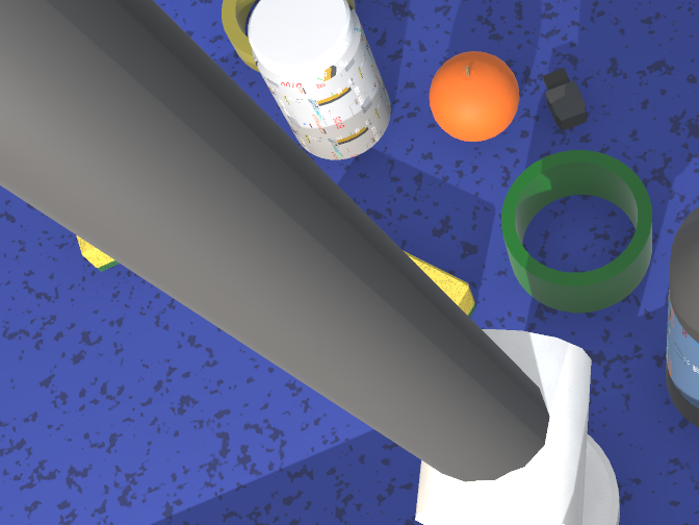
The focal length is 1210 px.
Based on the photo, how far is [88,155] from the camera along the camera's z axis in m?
0.282

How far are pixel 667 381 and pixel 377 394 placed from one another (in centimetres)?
35.9

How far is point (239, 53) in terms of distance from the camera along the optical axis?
0.901m

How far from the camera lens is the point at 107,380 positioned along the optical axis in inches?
32.95

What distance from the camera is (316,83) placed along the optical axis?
0.764m

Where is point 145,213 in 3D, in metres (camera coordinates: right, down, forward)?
(-0.051, -0.012, 0.305)

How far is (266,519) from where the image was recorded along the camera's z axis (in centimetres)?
77.3

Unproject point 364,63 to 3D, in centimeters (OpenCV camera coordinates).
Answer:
(1.0, -13.0, 78.6)

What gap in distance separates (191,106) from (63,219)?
1.77 inches

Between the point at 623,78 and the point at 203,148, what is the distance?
58.8 cm

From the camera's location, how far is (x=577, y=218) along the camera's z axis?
80.4cm

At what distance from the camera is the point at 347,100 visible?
793mm

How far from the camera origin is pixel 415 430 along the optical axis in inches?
18.52

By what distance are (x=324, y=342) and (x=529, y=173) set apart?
0.411 metres

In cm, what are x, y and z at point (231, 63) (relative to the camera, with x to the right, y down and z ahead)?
(-8.9, -15.1, 91.6)

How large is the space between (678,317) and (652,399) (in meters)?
0.156

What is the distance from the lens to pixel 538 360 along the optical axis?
560 millimetres
